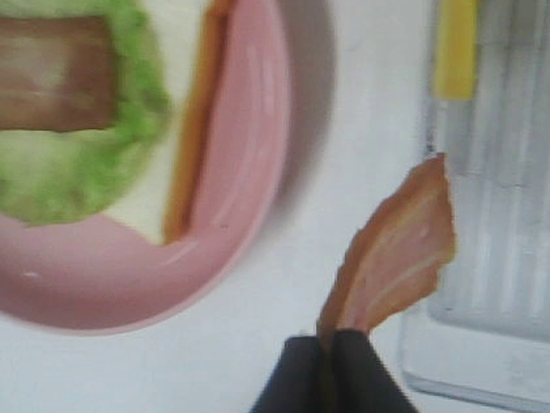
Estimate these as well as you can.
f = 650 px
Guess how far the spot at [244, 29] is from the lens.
approx. 25.1 cm
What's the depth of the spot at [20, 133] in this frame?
approx. 26.7 cm
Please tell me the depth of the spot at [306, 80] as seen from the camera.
approx. 25.6 cm
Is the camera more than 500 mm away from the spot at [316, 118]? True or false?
false
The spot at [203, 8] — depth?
approx. 23.7 cm
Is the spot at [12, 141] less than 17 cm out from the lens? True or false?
false
